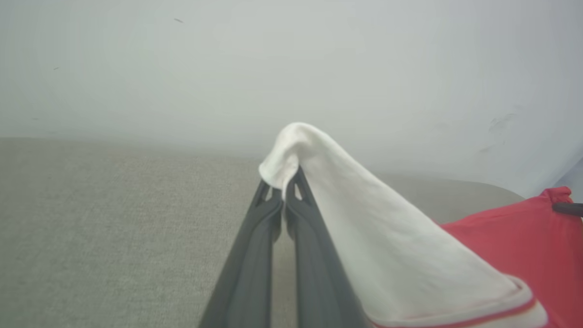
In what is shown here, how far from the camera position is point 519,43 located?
0.506 meters

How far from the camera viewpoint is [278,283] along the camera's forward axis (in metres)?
0.225

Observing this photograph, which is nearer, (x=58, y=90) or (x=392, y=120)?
(x=58, y=90)

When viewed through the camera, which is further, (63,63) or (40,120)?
(40,120)

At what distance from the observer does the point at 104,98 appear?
44.1 cm

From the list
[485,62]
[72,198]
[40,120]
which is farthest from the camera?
[485,62]

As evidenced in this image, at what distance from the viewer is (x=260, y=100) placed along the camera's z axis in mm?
491

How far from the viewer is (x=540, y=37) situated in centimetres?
50.3

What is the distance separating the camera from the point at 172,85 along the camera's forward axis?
447 mm

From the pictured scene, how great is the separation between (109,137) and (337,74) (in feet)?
1.614

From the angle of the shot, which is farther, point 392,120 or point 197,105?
point 392,120

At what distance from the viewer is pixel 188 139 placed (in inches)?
20.43

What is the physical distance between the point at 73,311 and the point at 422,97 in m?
0.660

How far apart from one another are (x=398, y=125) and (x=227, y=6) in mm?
459

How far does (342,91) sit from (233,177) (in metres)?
0.311

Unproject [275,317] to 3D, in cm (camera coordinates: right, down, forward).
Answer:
(-1.3, 12.8, 20.3)

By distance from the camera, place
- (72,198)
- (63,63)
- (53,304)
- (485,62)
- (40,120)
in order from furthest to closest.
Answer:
(485,62) > (40,120) > (63,63) > (72,198) > (53,304)

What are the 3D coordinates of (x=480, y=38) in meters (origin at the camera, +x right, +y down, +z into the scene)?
(0.408, -0.272, 0.485)

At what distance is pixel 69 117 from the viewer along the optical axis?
452mm

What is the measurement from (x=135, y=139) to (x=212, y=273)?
1.342 ft

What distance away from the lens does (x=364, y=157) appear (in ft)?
2.079

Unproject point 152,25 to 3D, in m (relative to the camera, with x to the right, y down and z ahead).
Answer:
(-0.234, -0.233, 0.383)

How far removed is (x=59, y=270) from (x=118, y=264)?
0.044 m
